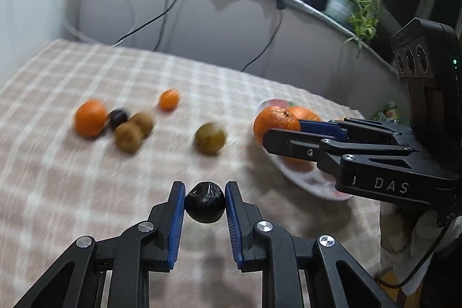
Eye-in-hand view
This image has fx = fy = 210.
Would the potted plant lead if the potted plant and the small dark fruit near (205, 203) got reeled in toward the camera together?
1) yes 2) no

2

Sorting the potted plant and the small dark fruit near (205, 203) by pixel row counted from the top, smallest first, which ends up first in the list: the small dark fruit near (205, 203) or the potted plant?
1) the small dark fruit 2) the potted plant

2

If they were exactly equal in size, which would fill less of the frame: the small dark fruit near (205, 203) or the potted plant?
1) the small dark fruit 2) the potted plant

2

To touch the potted plant and then the small dark fruit near (205, 203), should the gripper travel to the left or right?
1) left 2) right

1

Scanning the image from right to left, is the potted plant passed before the small dark fruit near (205, 203)?
1) yes 2) no

1

